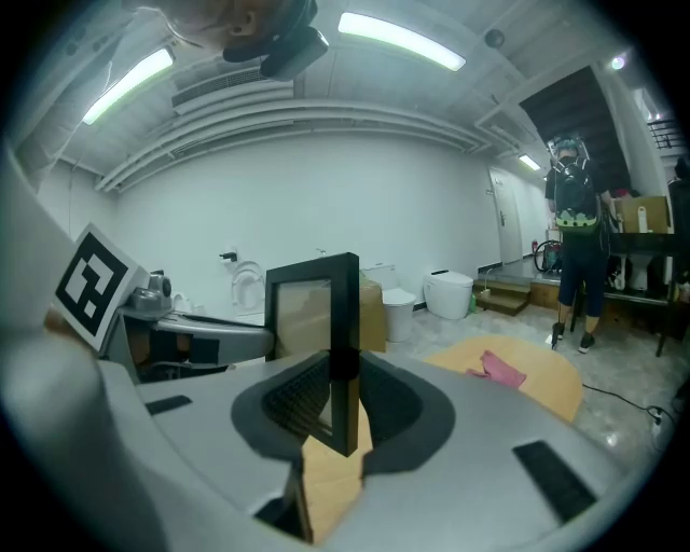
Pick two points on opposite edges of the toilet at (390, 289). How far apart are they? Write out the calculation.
Actual size ~ 77.4 cm
Edge pixels: (381, 263), (408, 337)
Size in the image = sqrt((408 - 381)**2 + (337 - 263)**2) = 79 px
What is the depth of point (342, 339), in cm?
10.3
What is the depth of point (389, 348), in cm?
130.6
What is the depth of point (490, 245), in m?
2.238
